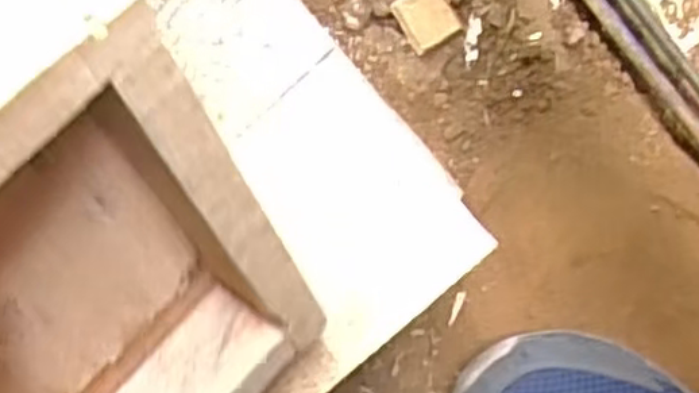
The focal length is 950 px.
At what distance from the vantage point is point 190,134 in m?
0.23

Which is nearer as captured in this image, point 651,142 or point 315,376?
point 315,376

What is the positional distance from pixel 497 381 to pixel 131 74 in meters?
0.23

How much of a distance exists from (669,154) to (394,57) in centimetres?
14.3

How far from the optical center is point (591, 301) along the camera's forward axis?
437mm

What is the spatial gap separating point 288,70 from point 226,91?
0.92 inches

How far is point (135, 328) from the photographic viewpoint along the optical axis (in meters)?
0.29

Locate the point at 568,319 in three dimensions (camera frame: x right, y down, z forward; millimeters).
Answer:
(101, 57, 433)

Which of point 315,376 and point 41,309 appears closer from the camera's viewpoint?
point 41,309

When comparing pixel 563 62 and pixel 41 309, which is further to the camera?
pixel 563 62

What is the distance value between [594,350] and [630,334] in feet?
0.14

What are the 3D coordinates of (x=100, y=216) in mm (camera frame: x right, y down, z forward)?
(-69, 6, 265)

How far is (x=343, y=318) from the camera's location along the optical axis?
1.087 feet

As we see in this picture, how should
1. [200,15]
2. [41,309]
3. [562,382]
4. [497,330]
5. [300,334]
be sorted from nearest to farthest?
[41,309] → [300,334] → [200,15] → [562,382] → [497,330]

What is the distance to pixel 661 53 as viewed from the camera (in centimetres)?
46.0

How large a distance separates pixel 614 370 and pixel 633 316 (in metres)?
0.05

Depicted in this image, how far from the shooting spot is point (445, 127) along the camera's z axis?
1.433ft

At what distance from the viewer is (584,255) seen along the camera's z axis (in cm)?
44.2

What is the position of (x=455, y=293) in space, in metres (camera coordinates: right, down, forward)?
(0.047, 0.044, 0.421)

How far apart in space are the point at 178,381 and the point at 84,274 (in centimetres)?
5.2

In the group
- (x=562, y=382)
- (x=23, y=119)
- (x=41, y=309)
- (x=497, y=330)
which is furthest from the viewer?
(x=497, y=330)

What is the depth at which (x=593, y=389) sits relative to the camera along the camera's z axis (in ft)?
1.27

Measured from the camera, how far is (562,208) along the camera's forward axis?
442 mm
